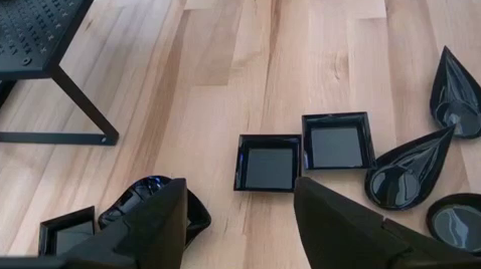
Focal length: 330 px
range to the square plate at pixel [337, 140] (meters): 0.319
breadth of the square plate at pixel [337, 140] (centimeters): 6.2
